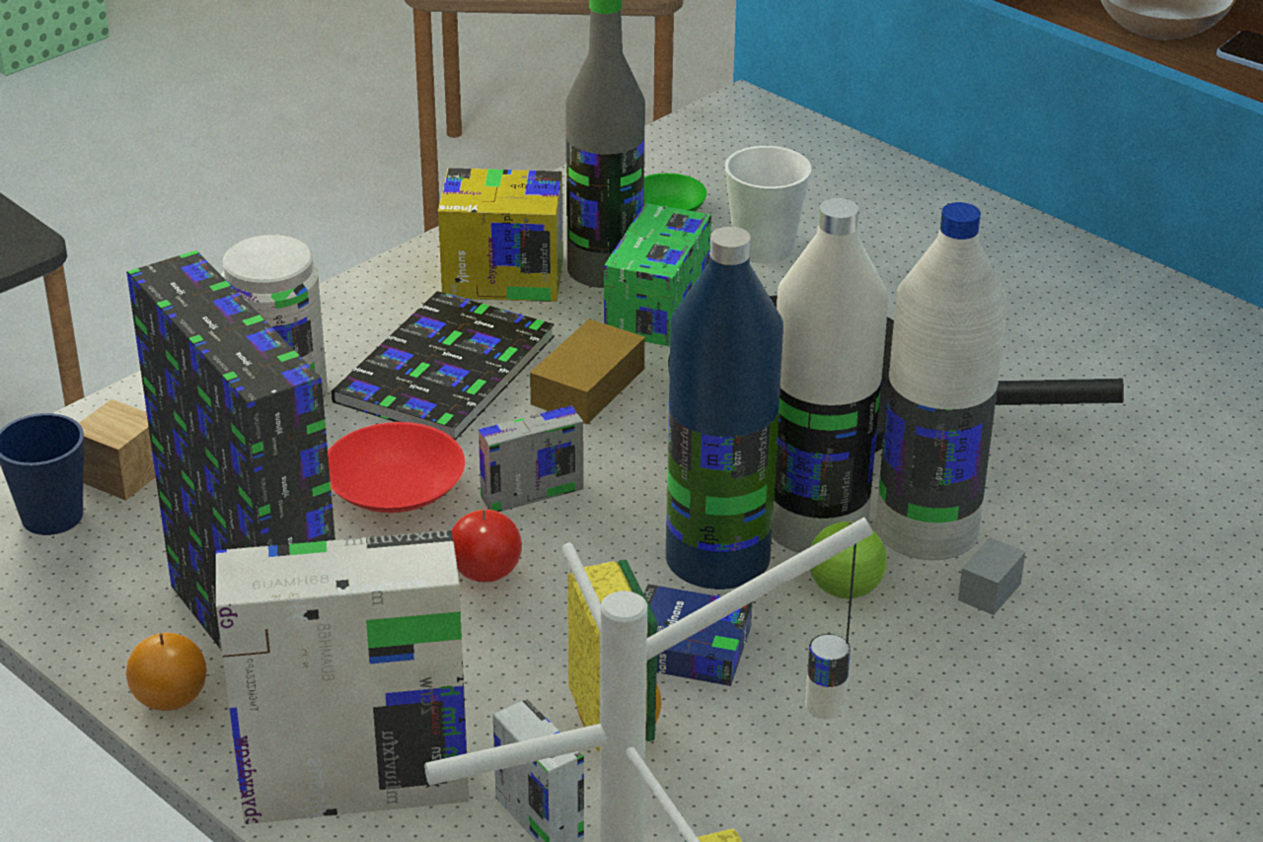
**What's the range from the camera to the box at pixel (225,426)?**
1.61 metres.

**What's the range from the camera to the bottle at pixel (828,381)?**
1.80 metres.

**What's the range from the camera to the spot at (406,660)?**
1.58 metres.

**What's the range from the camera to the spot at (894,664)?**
1.80 metres.

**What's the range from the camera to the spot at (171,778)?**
1.69 metres.

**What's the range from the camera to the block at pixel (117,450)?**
1.93 metres.

